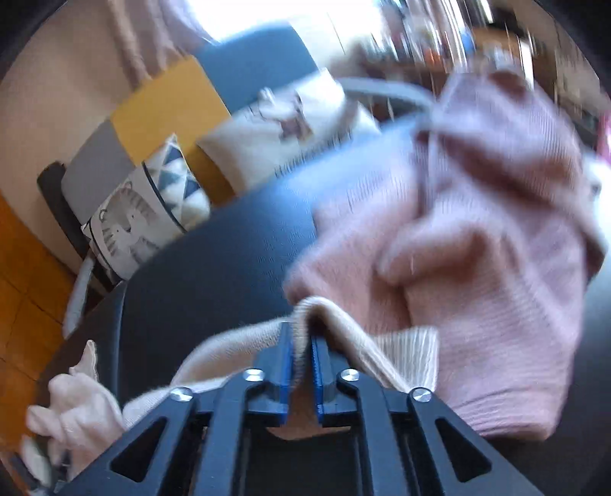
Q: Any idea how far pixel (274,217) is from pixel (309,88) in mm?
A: Somewhere around 613 mm.
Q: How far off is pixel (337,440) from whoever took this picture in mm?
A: Roughly 137 mm.
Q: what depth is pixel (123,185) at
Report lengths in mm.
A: Its depth is about 598 mm.
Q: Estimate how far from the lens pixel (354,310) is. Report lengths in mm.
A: That's 139 mm.
